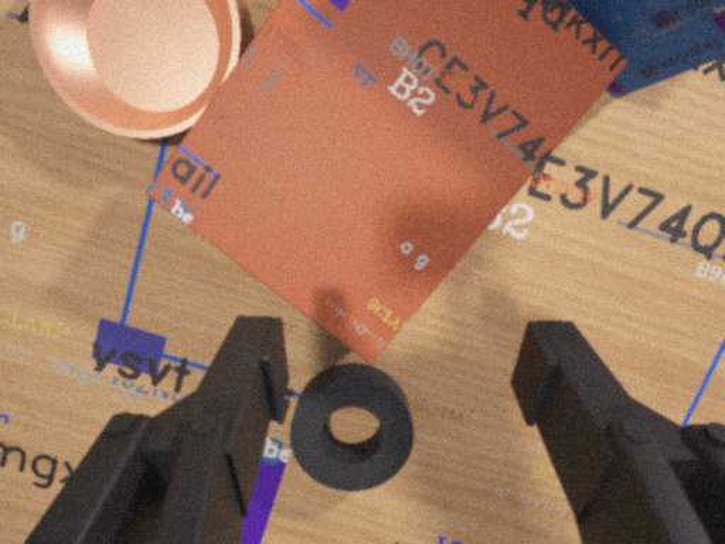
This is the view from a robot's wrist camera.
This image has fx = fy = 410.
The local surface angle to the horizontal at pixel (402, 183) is 0°.
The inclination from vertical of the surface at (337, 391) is 90°.
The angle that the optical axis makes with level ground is 80°.
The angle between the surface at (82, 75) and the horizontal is 50°.
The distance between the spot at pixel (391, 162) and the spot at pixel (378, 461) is 15 cm.
